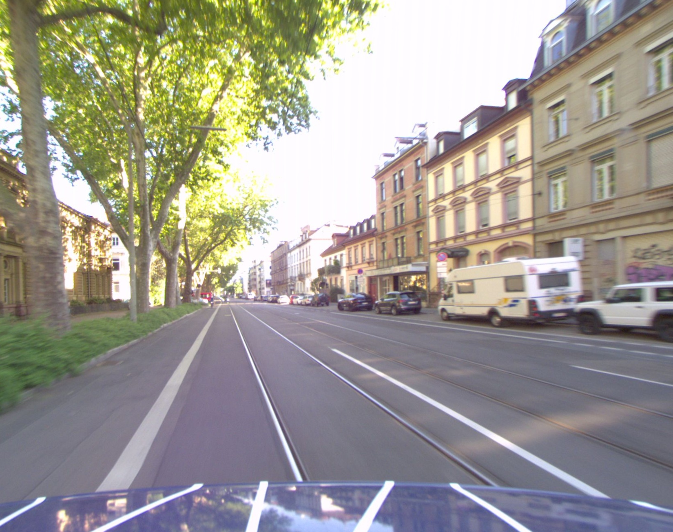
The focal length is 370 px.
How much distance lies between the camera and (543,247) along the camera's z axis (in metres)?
23.7

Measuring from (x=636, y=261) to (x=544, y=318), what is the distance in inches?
266

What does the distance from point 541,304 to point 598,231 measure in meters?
7.30

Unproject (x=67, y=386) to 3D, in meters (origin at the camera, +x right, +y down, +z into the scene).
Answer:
(-5.37, 2.38, 6.36)

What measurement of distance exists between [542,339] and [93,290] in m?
39.9

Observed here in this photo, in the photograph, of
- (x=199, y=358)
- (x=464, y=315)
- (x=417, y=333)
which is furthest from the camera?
(x=464, y=315)

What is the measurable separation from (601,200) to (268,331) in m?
17.5

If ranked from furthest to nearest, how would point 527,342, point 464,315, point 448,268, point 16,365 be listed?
point 448,268, point 464,315, point 527,342, point 16,365

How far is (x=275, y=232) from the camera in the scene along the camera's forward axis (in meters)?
46.3

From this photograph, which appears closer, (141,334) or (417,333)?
(141,334)

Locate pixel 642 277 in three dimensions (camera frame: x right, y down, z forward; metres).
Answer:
(12.91, 0.66, 19.20)

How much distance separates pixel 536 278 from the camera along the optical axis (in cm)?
1597

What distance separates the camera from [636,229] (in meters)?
19.3

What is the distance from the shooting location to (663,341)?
1230cm

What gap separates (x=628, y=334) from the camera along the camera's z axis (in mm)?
14620

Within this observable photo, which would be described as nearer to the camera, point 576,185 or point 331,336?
point 331,336

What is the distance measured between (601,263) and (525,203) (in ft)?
18.9

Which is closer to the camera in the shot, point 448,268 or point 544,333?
point 544,333

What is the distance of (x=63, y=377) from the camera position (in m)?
6.31

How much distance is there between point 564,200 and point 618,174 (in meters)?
3.00

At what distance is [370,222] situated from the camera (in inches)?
1891

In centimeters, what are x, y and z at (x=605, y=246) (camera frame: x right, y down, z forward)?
(1241, -79, 2077)

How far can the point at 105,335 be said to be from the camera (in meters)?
10.2
